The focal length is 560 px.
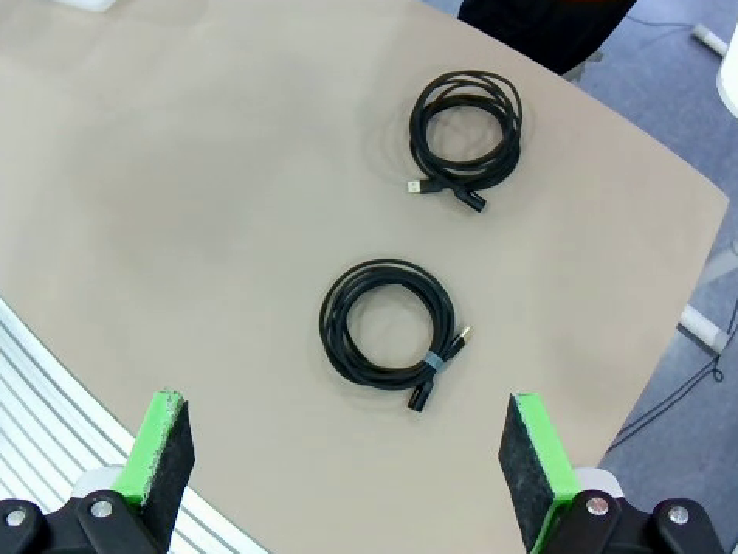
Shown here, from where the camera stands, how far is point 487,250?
1.849 feet

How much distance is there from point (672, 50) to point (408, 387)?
1.72 metres

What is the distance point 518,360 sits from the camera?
0.54 metres

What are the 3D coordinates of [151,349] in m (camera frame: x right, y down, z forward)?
(-0.225, 0.077, 0.551)

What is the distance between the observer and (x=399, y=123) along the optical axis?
1.979ft

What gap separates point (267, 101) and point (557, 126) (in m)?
0.33

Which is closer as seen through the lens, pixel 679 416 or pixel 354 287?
pixel 354 287

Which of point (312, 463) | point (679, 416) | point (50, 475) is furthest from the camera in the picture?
point (679, 416)

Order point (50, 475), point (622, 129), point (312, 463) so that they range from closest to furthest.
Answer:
point (312, 463), point (622, 129), point (50, 475)

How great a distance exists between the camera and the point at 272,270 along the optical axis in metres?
0.57

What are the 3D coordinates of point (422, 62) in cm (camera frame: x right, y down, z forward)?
(6.5, -24.8, 62.2)

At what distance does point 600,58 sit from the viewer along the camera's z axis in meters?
1.63

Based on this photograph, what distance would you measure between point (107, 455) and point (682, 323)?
1416mm

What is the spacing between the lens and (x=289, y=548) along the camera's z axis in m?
0.50

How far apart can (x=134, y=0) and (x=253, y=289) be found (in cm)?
46.1

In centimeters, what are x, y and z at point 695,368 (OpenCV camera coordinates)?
(91.3, 25.7, 137.8)

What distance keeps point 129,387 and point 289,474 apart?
18.9cm

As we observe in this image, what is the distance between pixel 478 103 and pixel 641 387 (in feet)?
1.14

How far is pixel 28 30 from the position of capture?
26.54 inches

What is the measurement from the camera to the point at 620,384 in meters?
0.53

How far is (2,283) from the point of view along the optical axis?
57.7cm
